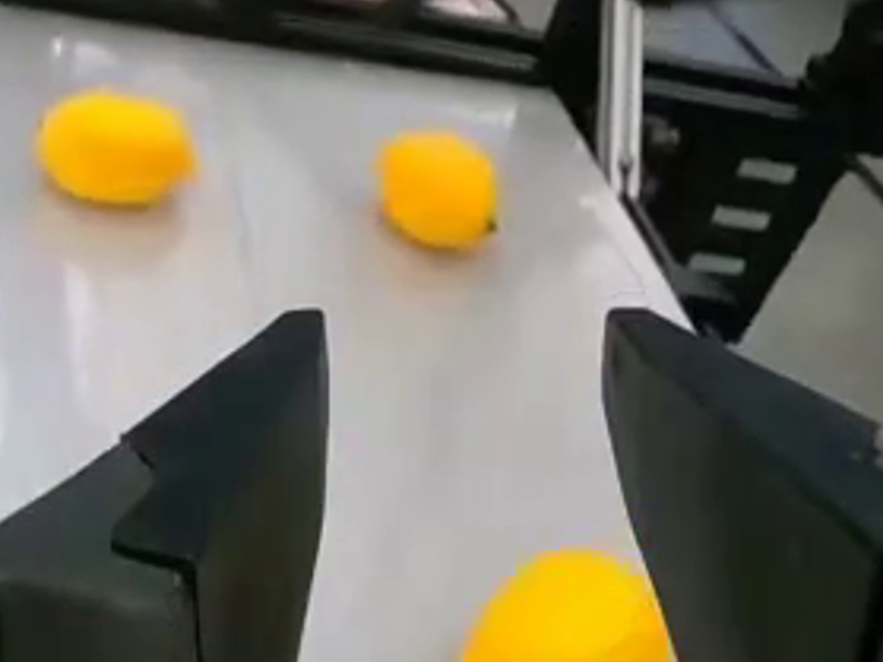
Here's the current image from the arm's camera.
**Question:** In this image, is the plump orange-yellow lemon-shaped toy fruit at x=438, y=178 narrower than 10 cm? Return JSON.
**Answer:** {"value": true}

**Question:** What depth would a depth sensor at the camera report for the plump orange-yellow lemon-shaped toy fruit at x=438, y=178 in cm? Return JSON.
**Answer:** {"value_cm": 49}

